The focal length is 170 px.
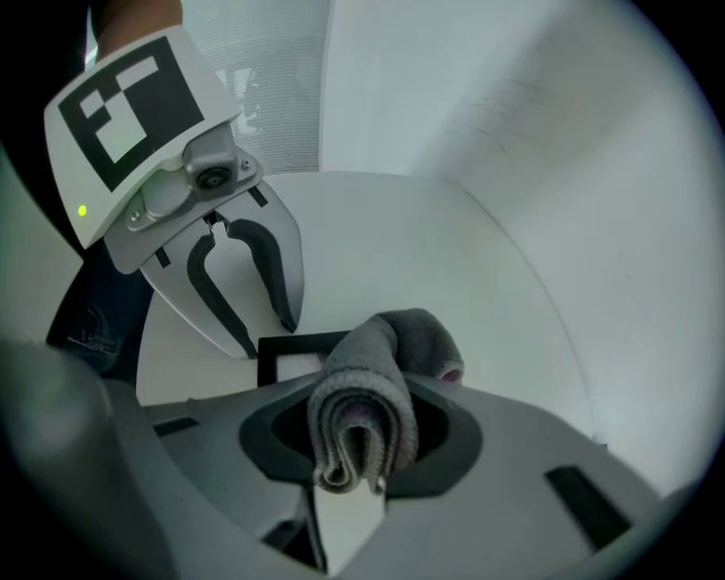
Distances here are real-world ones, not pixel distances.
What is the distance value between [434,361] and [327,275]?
0.128 m

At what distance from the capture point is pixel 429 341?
0.111 m

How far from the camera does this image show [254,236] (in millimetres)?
111

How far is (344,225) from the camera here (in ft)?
0.734

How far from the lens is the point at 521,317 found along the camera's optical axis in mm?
188

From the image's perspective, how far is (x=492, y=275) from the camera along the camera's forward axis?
0.721 feet

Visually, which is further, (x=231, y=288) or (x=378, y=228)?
(x=378, y=228)

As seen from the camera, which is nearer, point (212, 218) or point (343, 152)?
point (212, 218)

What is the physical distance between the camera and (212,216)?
85mm

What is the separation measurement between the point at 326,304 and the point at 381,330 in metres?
0.066

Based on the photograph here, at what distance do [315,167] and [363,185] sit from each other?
141.1 cm

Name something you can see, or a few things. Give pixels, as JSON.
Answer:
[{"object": "folded grey cloth", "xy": [368, 391]}]

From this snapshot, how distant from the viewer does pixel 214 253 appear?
17.2 cm

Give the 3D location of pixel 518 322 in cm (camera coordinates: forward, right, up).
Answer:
(18.4, 21.0, -4.8)

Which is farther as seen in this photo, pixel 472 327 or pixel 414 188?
pixel 414 188

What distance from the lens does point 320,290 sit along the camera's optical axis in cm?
16.8

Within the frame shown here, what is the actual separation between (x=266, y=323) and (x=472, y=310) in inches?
8.71

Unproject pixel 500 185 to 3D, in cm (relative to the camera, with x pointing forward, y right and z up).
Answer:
(28.7, 30.3, 22.7)
